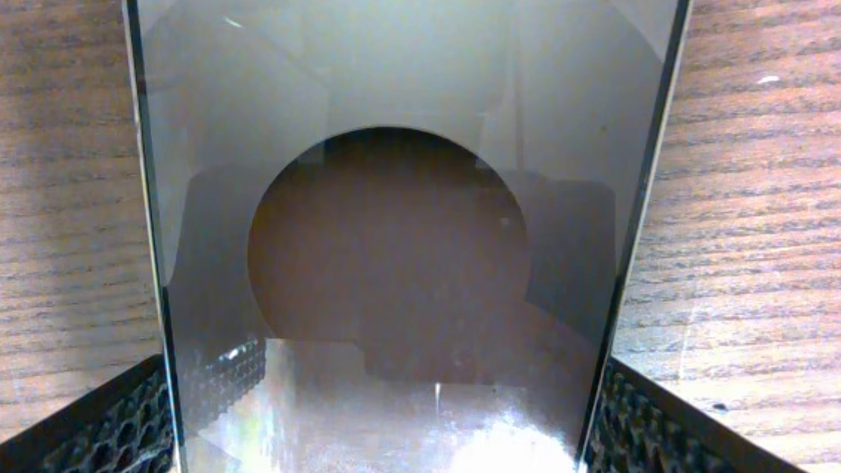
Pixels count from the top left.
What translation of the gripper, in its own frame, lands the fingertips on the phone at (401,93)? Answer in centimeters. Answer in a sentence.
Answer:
Using the gripper's own axes, the move from the fingertips to the phone is 0cm right, 6cm up and 1cm forward.
